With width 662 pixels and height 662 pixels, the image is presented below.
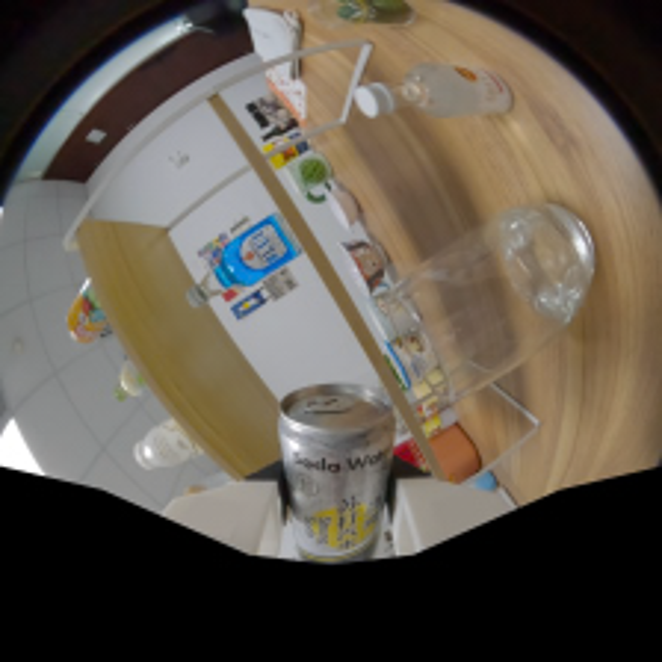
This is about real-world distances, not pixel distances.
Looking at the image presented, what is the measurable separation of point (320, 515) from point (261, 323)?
200.9 centimetres

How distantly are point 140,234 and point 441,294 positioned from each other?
1.085 feet

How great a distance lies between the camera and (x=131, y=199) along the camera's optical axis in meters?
1.589

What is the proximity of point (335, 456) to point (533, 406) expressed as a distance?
12.18 inches

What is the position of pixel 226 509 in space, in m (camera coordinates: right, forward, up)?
(-0.039, 0.073, -0.065)

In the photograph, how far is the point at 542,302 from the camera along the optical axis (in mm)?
82

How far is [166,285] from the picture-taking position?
0.851 feet

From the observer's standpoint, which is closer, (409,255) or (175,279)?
(175,279)

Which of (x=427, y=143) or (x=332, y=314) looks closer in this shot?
(x=427, y=143)

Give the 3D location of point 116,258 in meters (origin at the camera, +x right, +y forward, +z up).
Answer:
(-0.213, 0.180, 0.074)

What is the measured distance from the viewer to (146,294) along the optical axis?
0.699ft

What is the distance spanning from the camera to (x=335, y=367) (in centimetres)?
218.5

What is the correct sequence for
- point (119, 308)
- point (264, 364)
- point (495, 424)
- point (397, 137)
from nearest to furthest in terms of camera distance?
point (119, 308) < point (397, 137) < point (495, 424) < point (264, 364)

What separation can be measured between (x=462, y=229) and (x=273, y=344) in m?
1.954

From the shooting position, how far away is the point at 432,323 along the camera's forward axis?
0.293 feet

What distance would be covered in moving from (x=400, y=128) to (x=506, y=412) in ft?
1.433

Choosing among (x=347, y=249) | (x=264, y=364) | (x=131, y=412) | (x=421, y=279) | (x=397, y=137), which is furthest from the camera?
(x=264, y=364)

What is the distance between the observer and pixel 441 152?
177 millimetres

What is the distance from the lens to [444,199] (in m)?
0.230

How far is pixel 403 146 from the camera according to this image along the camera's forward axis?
0.224 m

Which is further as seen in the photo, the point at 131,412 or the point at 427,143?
the point at 131,412

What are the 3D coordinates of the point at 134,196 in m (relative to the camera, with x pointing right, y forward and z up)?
(-1.835, 1.586, 1.275)

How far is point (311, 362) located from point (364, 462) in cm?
207.3
